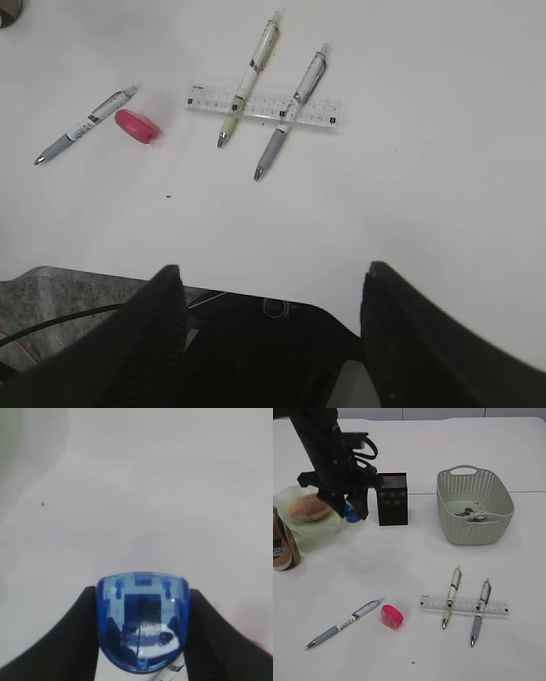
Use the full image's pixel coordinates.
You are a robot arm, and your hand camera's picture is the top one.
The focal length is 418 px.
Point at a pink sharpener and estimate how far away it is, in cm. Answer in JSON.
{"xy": [137, 126], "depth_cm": 42.3}
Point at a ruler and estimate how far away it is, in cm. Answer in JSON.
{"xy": [266, 106], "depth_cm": 41.4}
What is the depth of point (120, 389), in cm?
7.3
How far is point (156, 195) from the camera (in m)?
0.44
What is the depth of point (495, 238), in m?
0.35
